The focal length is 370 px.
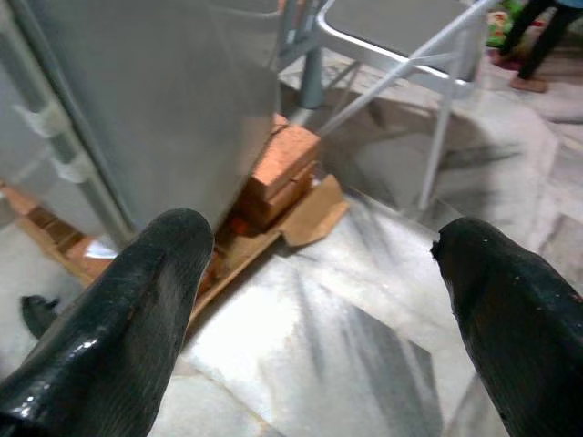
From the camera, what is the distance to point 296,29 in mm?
919

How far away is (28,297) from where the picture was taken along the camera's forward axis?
79.6cm

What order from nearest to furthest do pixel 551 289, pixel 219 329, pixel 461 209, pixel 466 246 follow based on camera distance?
pixel 551 289 → pixel 466 246 → pixel 219 329 → pixel 461 209

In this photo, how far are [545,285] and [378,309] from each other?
2.719 ft

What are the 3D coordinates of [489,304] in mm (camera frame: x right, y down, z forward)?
(42, 19, 76)

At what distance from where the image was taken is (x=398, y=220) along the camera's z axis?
996 millimetres

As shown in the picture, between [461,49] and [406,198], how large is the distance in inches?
17.53

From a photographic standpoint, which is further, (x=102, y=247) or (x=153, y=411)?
(x=102, y=247)

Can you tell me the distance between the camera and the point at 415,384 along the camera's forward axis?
76.9 cm

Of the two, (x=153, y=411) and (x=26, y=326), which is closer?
(x=153, y=411)

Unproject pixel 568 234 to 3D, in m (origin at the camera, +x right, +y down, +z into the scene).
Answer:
(0.782, 0.056, 1.028)

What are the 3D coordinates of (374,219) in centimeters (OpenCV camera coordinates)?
(22.6, 1.4, 99.0)

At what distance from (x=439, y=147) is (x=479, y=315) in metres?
0.850

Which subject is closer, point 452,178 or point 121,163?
point 121,163

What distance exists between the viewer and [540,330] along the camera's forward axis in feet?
0.204

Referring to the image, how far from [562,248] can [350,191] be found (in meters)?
0.595

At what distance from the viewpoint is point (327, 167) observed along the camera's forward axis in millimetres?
1085

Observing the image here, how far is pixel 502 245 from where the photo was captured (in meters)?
0.079

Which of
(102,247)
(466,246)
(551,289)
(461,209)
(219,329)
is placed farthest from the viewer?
(461,209)

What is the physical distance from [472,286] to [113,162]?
1.497 feet

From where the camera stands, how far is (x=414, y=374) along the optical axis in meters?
0.780

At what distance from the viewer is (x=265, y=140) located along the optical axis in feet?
2.789

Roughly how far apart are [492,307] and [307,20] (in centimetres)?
98.3
